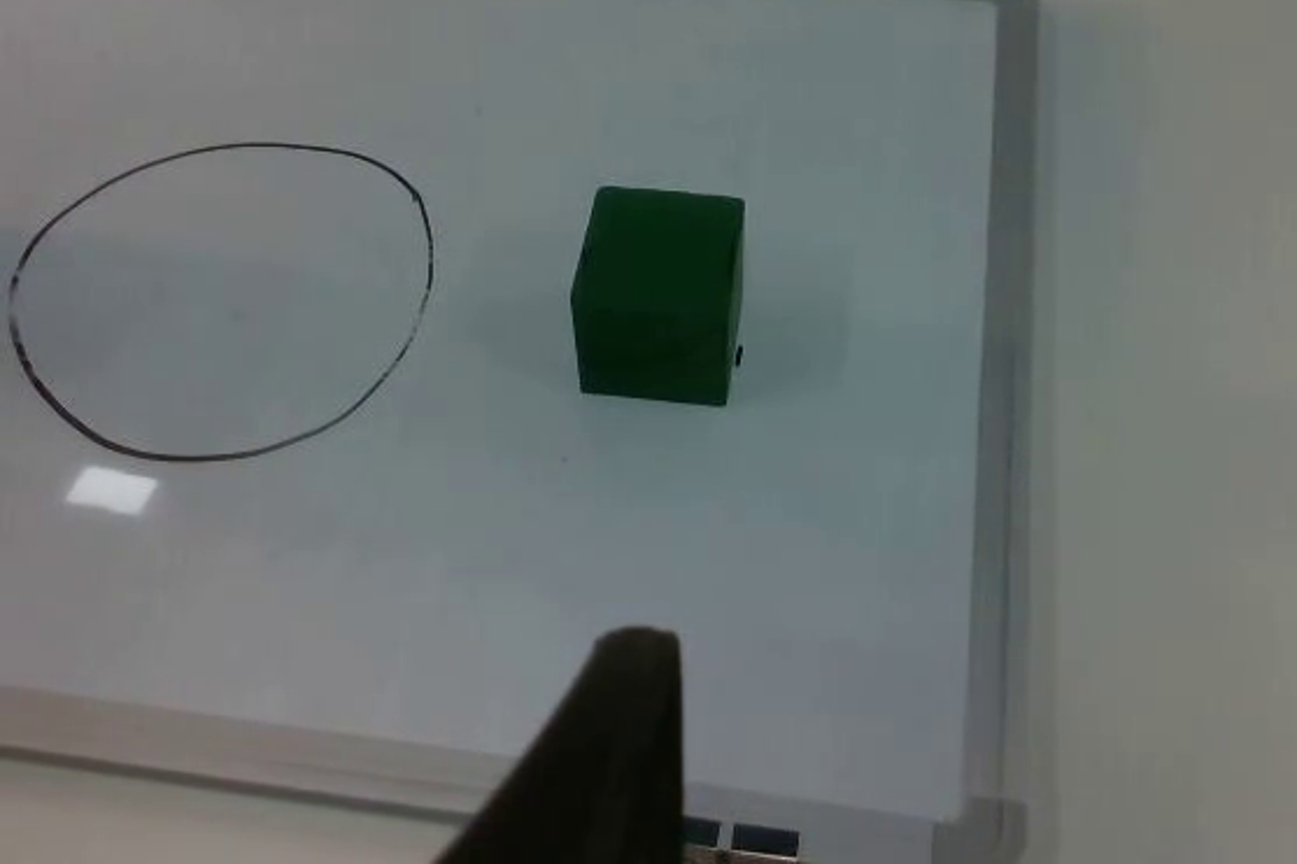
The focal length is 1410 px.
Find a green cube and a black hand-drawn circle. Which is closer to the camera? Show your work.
Green cube: at (655, 299), depth ≈ 43.0 cm
Black hand-drawn circle: at (334, 152), depth ≈ 54.5 cm
Depths: 43.0 < 54.5
Closer to the camera: green cube
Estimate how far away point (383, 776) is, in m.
0.386
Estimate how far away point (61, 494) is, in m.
0.445
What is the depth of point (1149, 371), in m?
0.483
